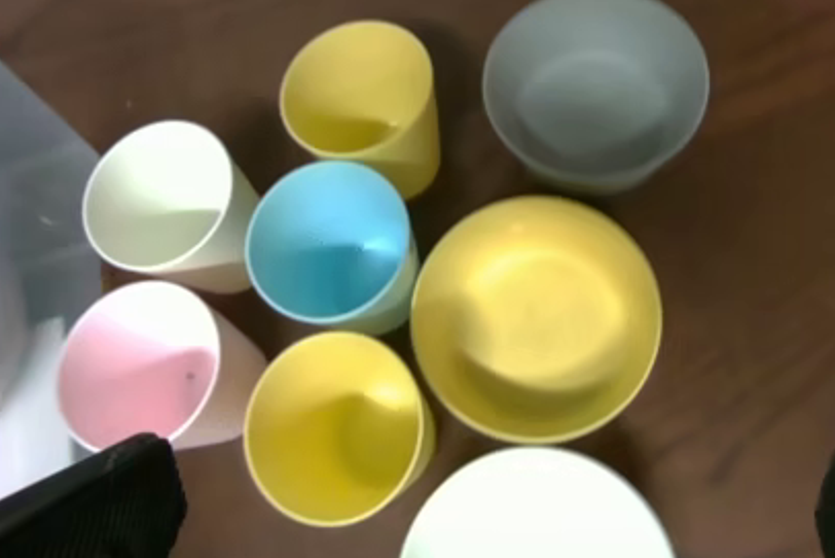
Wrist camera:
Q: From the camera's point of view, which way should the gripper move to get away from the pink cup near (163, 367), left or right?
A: Right
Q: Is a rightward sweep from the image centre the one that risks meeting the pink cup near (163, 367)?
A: No
